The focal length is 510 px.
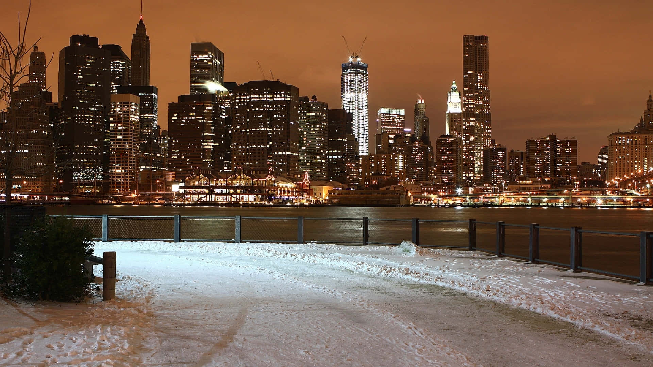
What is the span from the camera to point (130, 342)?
20.9 feet

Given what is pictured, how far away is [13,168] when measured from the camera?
1163 centimetres

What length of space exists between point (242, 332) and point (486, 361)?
3230mm

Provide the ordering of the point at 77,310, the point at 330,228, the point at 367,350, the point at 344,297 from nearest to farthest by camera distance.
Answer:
the point at 367,350, the point at 77,310, the point at 344,297, the point at 330,228

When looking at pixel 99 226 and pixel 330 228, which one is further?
pixel 330 228

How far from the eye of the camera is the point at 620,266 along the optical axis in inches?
867

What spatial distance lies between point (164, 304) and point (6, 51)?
769 centimetres

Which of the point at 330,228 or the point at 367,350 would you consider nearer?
the point at 367,350

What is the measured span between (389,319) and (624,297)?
534cm

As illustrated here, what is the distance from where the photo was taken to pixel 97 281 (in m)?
10.6

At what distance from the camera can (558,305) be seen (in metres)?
9.17

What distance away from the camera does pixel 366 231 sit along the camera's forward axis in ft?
64.1

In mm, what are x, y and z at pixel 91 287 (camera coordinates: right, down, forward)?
(-4513, 1999, 9742)

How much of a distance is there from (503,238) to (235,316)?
11594mm

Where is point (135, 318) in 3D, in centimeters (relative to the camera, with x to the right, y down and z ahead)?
(-285, 202, 756)

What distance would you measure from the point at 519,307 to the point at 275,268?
21.1 feet

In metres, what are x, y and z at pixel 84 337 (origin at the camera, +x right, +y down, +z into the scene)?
(-3.06, 1.95, 6.41)

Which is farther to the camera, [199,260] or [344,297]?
[199,260]

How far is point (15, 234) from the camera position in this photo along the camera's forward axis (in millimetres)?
9578

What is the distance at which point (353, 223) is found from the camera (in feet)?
230

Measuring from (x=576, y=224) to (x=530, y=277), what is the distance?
73.7m

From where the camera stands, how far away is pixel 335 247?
18109 millimetres

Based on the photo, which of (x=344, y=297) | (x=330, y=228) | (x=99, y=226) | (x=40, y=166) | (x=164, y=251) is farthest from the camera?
(x=330, y=228)
